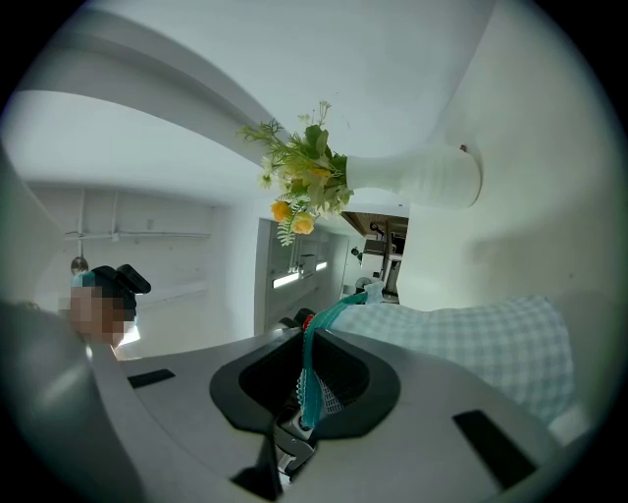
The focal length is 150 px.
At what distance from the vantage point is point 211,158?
0.565 meters

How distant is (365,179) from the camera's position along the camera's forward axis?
0.203 m

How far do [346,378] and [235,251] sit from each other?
6.724ft

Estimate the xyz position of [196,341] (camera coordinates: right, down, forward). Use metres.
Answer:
(-2.164, 1.631, 2.189)

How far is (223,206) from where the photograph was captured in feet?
6.297

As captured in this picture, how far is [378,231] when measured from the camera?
10.138ft

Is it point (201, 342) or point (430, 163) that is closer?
point (430, 163)

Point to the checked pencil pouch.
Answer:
[461, 339]

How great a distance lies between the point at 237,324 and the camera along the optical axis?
192.5 cm

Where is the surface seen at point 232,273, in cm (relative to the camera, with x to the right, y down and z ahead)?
(-107.1, 24.2, 189.4)

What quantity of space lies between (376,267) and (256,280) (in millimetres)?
1493

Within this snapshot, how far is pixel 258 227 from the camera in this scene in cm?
165.2

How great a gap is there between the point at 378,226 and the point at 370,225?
0.599ft

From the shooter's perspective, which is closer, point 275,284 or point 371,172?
point 371,172

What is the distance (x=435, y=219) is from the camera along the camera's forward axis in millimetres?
313

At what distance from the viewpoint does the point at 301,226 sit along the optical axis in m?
0.208

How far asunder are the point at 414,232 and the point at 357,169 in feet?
1.506

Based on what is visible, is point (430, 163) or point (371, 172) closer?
point (430, 163)
